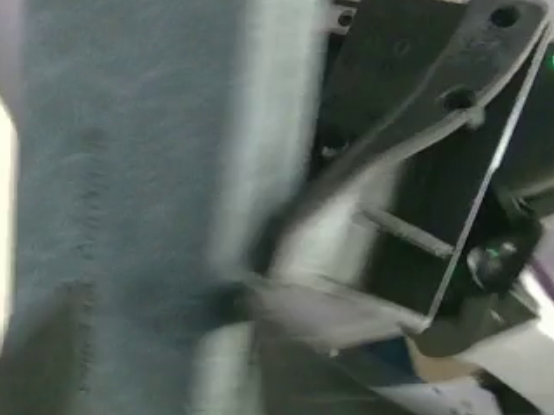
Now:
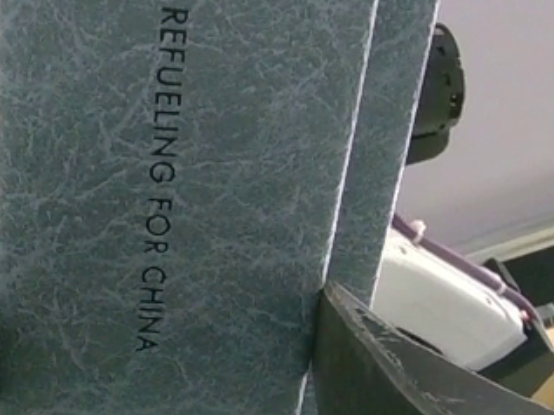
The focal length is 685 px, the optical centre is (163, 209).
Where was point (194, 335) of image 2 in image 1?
moved
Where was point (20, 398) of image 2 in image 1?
moved
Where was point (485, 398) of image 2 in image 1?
on the gripper
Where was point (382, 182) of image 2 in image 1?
moved
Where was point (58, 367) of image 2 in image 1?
moved
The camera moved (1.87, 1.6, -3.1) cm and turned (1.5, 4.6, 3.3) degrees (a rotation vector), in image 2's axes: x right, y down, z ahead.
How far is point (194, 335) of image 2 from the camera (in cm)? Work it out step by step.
Same point in image 1: it moved, so can't triangulate
Depth ≈ 13.2 cm
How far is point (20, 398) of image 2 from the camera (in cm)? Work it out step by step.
Same point in image 1: it moved, so can't triangulate
Depth ≈ 13.5 cm
